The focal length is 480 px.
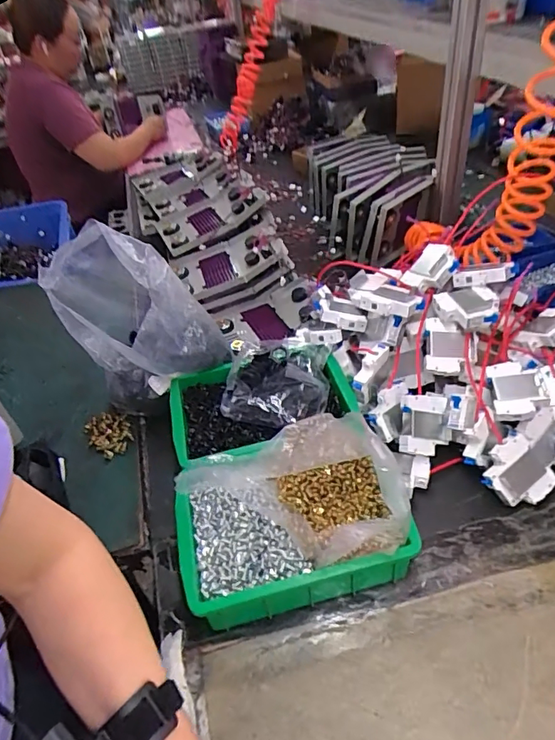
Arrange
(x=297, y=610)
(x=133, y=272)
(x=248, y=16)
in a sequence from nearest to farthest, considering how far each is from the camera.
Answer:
(x=297, y=610), (x=133, y=272), (x=248, y=16)

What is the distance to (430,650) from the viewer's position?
1.616 ft

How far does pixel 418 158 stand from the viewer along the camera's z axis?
3.647ft

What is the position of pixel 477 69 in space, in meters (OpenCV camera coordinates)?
(0.339, -0.511, 0.818)

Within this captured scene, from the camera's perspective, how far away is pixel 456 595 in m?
0.528

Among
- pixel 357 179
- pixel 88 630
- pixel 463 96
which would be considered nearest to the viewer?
pixel 88 630

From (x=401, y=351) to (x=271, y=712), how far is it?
479 mm

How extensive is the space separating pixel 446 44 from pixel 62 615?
3.541ft

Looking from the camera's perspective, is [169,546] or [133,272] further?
[133,272]

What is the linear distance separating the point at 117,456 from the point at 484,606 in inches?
20.08

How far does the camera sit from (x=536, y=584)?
0.530 meters

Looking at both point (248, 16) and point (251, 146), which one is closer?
point (251, 146)

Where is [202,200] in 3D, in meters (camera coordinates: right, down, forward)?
(-0.177, -0.401, 1.140)

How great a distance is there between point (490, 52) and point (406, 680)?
2.921ft

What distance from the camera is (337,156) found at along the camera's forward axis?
3.684 feet

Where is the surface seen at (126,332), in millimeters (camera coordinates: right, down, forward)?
(-247, -61, 789)

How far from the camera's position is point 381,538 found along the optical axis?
1.637ft

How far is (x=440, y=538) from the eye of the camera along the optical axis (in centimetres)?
57.5

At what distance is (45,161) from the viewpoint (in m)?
1.909

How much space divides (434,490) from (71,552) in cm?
44.2

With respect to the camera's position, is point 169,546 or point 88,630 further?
point 169,546

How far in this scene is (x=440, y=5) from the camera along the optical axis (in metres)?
1.047

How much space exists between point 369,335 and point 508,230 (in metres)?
0.308
